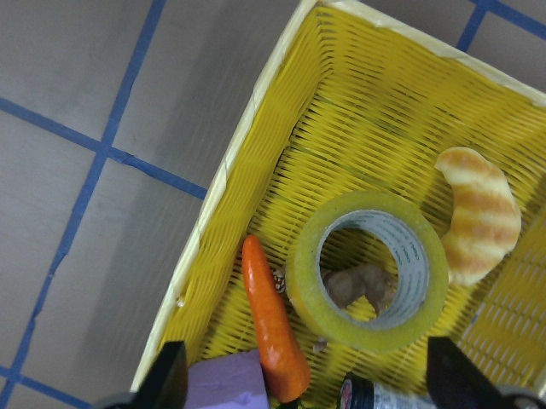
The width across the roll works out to 11.2 cm.
